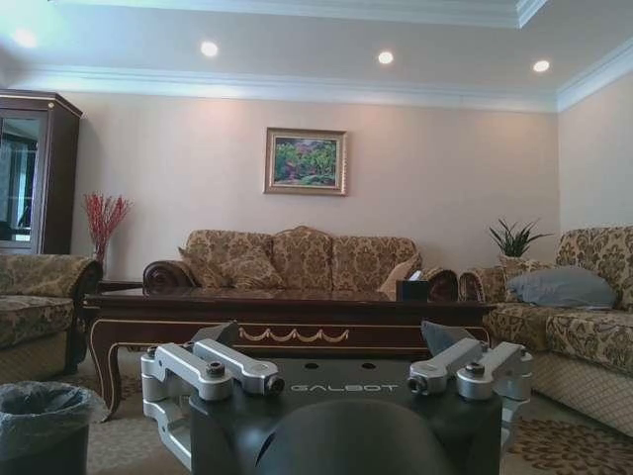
What's the depth to point column 29, row 407?

1.07 metres.

How big is the depth gap between point column 316, row 151 and point column 131, row 344?

Around 2.22 metres, I think.

I'd like the distance from the camera to point column 192, row 223.

3.70 metres.

how far away is point column 40, row 250 from the camera in this shot

3.16 metres, roughly.

Q: distance between point column 55, row 330 and point column 40, row 250?

~1.60 metres

What is the true 3D distance from point column 29, row 407 to point column 587, row 334?

I get 1.99 metres.

Give me the direct distance from point column 316, row 151 to point column 131, row 344.

That's roughly 2.69 metres.

